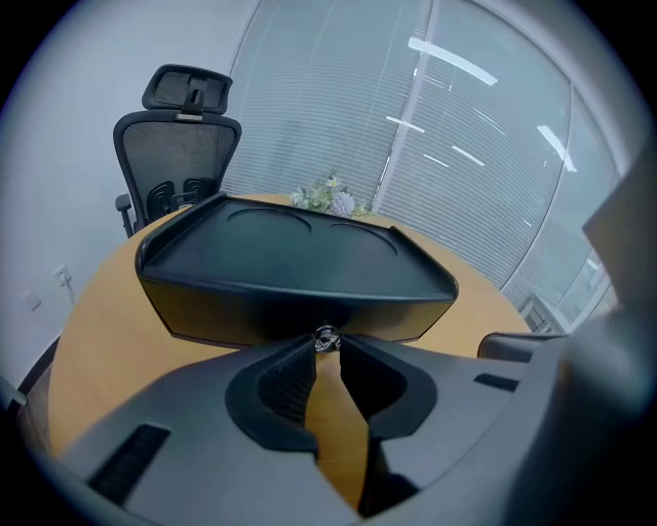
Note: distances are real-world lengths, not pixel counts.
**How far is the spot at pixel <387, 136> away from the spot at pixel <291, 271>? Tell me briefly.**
~81.3 cm

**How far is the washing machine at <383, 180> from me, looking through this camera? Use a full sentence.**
I can't answer that: there isn't a washing machine in the photo.

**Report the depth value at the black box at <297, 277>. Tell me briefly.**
I'd estimate 10.0 cm.

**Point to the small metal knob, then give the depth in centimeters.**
<325, 337>, 10.2 cm

